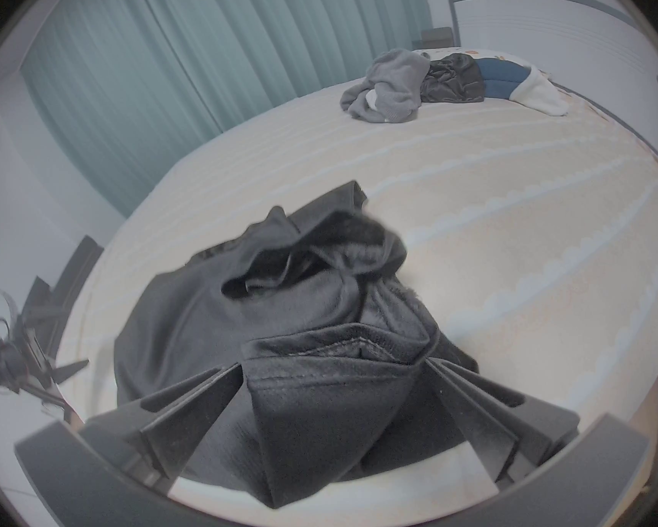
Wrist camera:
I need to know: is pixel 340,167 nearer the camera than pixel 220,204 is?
yes
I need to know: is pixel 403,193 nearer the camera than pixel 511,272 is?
no
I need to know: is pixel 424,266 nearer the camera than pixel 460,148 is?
yes
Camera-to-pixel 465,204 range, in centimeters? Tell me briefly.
It's roughly 15.2 cm from the lens.
